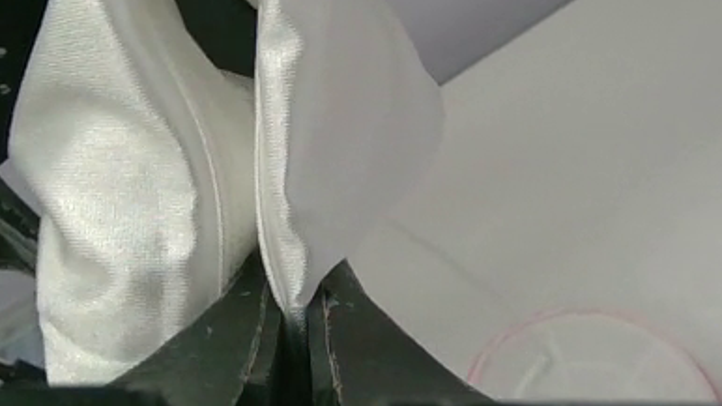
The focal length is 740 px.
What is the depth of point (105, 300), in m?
0.114
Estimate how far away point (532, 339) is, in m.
0.521
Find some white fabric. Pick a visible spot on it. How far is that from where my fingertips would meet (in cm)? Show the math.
Where the fingertips would meet: pixel (299, 250), depth ≈ 14.9 cm
White fabric: pixel (161, 163), depth ≈ 11.2 cm
Forward = object depth - fingertip depth = 11.2 - 14.9 = -3.7 cm
Right of the fingertips ≈ -2.0 cm
Down from the fingertips ≈ -1.8 cm
Straight-line distance = √(forward² + right² + down²) = √((-3.7)² + (-2.0)² + (-1.8)²) = 4.6 cm
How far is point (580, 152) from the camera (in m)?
0.628
